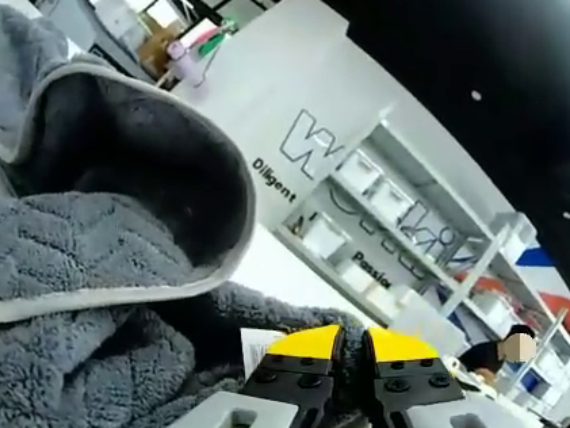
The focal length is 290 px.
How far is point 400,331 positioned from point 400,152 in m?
1.484

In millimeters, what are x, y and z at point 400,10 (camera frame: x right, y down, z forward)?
(879, -1736, 1833)

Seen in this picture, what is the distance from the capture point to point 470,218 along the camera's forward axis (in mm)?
2042

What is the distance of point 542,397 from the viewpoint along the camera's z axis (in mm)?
2093

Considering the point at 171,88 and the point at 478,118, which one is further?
the point at 171,88

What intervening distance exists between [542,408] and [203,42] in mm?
5774

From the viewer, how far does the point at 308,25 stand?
2.495 metres

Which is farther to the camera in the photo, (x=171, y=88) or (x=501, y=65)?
(x=171, y=88)

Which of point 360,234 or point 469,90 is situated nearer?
point 469,90

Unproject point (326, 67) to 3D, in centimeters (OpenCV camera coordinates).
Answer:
(37.0, -148.2, 261.3)

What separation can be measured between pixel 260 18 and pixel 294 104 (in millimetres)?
1036

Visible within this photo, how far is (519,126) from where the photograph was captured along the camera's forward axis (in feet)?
5.775

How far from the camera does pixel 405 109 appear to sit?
2624 millimetres

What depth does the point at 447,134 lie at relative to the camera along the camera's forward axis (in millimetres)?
2600

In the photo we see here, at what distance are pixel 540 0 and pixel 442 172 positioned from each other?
1.996 m

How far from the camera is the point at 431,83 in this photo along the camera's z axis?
7.472 feet

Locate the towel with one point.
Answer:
(75,252)

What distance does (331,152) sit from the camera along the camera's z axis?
2.646 meters
